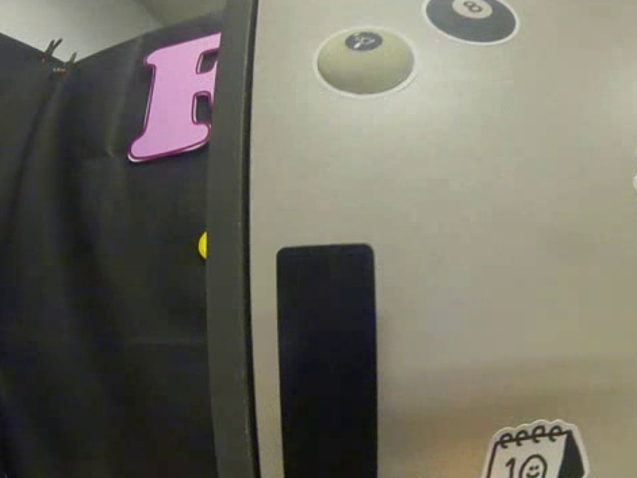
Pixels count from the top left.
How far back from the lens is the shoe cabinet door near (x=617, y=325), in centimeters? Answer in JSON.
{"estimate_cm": 14.3}

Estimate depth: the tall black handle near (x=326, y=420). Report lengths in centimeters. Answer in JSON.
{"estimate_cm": 15.1}

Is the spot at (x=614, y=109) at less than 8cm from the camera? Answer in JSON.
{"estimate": false}

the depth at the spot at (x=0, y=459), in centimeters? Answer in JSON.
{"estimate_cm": 62.6}

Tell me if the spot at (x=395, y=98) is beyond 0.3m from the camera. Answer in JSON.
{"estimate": false}

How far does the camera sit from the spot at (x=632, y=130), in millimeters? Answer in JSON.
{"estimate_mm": 155}

